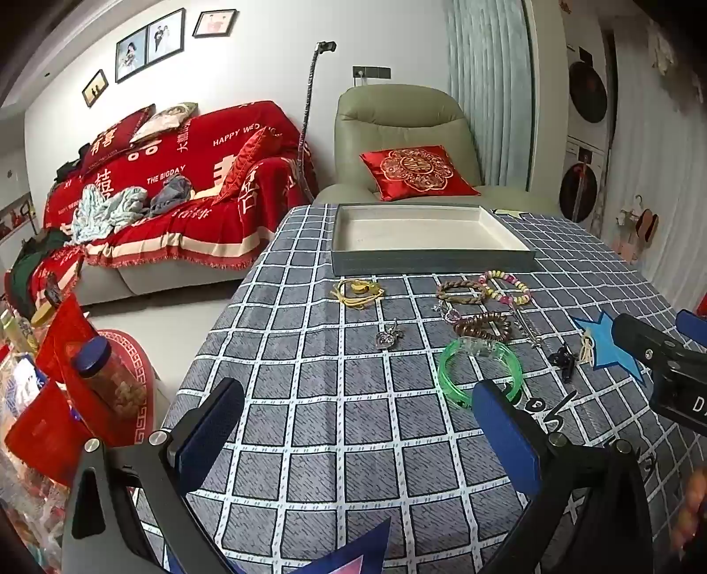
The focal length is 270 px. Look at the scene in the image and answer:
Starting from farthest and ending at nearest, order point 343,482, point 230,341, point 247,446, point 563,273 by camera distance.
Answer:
point 563,273 → point 230,341 → point 247,446 → point 343,482

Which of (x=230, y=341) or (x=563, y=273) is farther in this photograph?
(x=563, y=273)

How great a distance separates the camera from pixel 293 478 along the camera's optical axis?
0.15 meters

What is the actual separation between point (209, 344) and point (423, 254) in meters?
0.27

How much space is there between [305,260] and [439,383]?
265mm

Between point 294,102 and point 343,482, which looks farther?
point 294,102

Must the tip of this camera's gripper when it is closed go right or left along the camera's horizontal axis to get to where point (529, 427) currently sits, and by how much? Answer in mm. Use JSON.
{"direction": "right", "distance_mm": 56}

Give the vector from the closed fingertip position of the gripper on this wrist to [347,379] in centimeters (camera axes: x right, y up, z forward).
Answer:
(-0.7, -3.0, 8.9)

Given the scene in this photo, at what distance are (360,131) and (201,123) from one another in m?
0.99

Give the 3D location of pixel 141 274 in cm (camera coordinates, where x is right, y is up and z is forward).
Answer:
(-104.5, 13.3, 101.9)

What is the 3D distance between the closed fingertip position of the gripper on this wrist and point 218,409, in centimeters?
6.8

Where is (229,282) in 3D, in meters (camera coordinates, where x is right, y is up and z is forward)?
(-0.706, 0.110, 1.391)

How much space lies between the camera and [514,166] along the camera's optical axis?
43.15 inches

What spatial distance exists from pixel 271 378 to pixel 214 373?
0.06 metres

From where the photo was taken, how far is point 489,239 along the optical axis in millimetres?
436

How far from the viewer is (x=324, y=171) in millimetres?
1694

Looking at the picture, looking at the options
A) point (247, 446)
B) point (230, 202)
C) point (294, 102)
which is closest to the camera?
point (247, 446)

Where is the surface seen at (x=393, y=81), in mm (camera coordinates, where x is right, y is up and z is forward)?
(252, 1511, 1397)

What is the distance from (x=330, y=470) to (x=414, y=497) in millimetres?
58

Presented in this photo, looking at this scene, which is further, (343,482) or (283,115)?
(283,115)

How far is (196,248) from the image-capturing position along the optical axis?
97.7 centimetres

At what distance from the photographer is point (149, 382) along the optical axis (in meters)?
0.44

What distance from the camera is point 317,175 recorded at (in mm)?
1697

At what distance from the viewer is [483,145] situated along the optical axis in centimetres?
124.4

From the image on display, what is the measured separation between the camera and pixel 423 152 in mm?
1087

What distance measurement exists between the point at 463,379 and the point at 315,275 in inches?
8.97

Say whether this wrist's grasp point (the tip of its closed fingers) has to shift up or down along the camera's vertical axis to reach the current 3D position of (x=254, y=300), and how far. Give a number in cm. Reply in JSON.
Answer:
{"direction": "up", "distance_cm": 3.7}
